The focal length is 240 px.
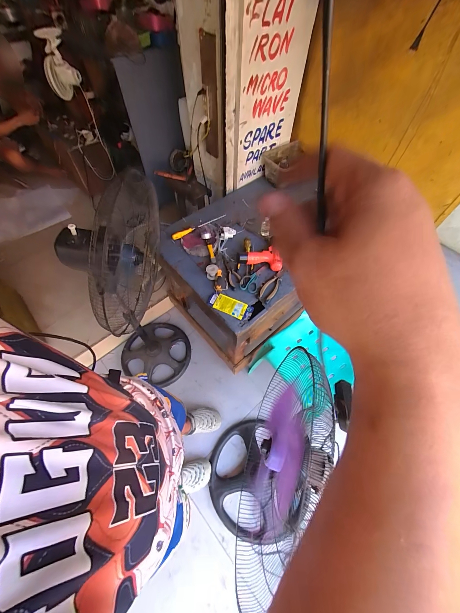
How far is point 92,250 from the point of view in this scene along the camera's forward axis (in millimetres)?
706

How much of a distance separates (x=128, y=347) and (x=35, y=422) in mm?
1389

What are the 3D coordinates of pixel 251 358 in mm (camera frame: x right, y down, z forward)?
(120, 286, 1339)

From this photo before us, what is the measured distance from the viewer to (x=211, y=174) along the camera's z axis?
1454 millimetres

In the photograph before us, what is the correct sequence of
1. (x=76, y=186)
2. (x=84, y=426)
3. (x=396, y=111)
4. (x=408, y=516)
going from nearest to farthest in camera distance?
(x=408, y=516) → (x=84, y=426) → (x=396, y=111) → (x=76, y=186)

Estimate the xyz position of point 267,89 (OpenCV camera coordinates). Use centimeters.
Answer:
(16.6, -97.1, 108.2)

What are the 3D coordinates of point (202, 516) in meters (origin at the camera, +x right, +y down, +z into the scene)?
(-0.127, 0.985, 1.130)

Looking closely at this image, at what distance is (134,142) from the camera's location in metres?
1.97

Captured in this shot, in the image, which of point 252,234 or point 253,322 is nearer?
point 253,322

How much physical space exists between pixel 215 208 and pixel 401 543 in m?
1.31

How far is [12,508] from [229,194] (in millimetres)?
1352

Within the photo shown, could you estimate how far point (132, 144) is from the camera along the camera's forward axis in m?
1.99

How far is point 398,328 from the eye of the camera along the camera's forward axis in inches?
3.93

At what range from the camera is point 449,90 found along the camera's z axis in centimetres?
91.5

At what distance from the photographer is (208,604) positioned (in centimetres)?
98.5

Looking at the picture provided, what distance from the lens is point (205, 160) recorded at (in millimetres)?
1406

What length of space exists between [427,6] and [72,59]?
7.260 ft

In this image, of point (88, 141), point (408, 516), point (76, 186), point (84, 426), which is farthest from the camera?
point (76, 186)

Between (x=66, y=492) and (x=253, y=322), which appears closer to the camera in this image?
(x=66, y=492)

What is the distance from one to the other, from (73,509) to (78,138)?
2507 millimetres

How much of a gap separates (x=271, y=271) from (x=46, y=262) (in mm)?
1864

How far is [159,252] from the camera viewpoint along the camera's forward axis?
1.11 meters

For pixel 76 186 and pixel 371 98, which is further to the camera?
pixel 76 186
